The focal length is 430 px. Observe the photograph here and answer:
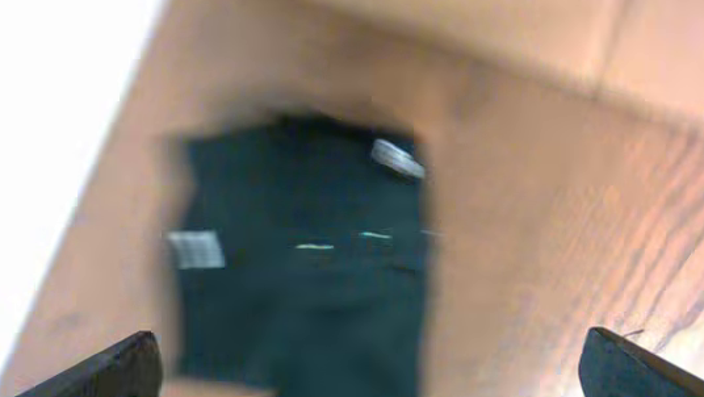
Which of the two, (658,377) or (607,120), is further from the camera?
(607,120)

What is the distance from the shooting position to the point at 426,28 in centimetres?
32.2

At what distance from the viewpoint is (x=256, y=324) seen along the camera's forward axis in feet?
0.946

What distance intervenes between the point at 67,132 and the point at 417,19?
0.356 metres

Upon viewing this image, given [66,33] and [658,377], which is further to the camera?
[66,33]

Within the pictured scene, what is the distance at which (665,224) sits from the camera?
9.90 inches

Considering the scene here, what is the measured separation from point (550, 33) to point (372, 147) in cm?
13.7

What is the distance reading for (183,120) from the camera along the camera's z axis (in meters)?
0.415

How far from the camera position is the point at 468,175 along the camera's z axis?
0.992 feet

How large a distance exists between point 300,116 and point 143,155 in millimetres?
178

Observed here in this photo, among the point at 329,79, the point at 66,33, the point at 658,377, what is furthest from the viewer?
the point at 66,33

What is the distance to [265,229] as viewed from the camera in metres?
0.285

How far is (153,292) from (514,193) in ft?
1.096

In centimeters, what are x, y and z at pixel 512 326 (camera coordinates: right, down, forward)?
(10.8, 8.6, 27.8)

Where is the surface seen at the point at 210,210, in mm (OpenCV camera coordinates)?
(-98, 9, 300)

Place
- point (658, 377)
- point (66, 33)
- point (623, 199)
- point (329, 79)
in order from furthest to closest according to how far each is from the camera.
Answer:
point (66, 33) → point (329, 79) → point (623, 199) → point (658, 377)

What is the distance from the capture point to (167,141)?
42.0 centimetres

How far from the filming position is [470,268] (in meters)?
0.294

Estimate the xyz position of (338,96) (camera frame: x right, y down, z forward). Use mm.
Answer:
(-11, -83, 352)

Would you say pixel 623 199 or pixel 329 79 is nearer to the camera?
pixel 623 199

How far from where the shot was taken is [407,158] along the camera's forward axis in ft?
1.002

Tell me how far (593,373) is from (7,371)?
0.598 metres

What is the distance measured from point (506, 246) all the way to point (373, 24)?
0.203 m
